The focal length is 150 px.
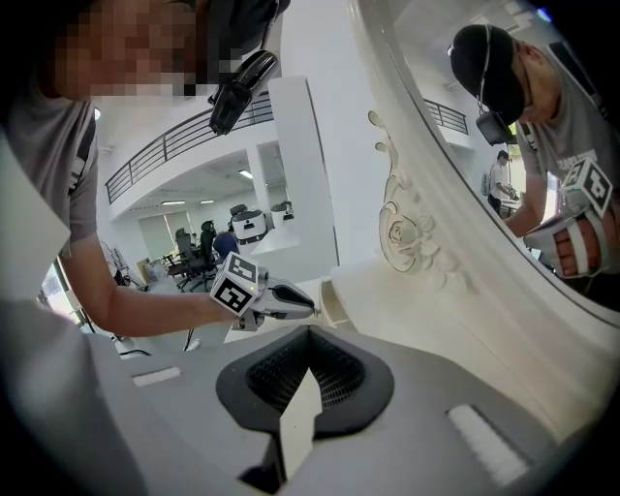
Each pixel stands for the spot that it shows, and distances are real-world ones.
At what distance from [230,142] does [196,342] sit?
3.46 meters

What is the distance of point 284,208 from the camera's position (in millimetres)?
2272

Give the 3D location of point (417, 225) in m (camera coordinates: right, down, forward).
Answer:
(0.172, -0.037, 0.205)

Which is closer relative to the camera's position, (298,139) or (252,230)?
(298,139)

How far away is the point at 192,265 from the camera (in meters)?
2.22

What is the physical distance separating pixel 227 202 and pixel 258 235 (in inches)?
215.64

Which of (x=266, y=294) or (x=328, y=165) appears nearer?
(x=266, y=294)

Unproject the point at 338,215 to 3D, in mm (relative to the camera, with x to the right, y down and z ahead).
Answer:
(165, -193, 843)

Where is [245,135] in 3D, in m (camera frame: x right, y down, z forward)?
(-1.325, -2.309, 2.409)

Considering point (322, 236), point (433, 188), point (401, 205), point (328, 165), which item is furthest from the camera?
point (322, 236)

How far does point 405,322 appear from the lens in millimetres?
187

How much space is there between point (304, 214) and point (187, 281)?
299.1cm

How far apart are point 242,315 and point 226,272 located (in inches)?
3.76

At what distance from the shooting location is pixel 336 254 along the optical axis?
1065 mm

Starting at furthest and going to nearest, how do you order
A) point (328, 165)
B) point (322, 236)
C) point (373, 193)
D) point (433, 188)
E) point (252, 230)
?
point (252, 230) > point (322, 236) > point (328, 165) > point (373, 193) > point (433, 188)

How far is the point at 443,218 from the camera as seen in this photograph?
0.499 feet

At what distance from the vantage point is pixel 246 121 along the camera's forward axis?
2.42 meters

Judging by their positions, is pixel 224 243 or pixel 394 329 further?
pixel 224 243

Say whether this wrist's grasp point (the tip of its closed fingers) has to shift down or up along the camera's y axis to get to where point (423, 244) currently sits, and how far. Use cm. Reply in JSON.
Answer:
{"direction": "up", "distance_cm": 5.9}

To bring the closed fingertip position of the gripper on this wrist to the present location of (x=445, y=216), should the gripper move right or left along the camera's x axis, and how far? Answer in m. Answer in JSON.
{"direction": "right", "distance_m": 0.181}

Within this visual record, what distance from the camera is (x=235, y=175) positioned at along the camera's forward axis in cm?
404.8

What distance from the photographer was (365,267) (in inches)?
13.60

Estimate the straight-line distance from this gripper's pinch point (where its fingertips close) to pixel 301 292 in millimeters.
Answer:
219

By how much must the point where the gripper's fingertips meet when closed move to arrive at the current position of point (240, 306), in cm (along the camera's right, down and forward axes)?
(-11.5, 4.9, 12.6)

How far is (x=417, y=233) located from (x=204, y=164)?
3889mm

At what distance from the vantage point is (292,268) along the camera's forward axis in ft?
3.56

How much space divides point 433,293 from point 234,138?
3684 millimetres
